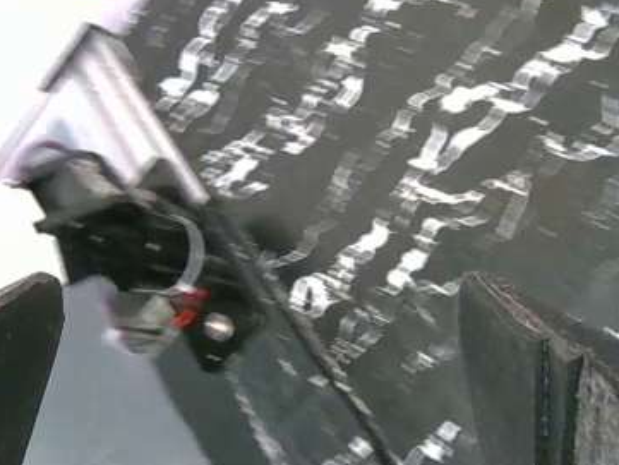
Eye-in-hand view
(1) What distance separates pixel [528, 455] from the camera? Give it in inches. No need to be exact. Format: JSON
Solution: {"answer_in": 4}
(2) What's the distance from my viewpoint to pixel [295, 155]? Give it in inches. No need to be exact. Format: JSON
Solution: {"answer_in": 20}
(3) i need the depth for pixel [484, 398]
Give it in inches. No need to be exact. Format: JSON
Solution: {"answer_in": 5}
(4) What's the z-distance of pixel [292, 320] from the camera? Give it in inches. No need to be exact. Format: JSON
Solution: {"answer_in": 19}
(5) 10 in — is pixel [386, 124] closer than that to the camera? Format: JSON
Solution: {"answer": false}
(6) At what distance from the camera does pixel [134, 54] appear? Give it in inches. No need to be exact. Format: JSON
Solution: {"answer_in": 26}
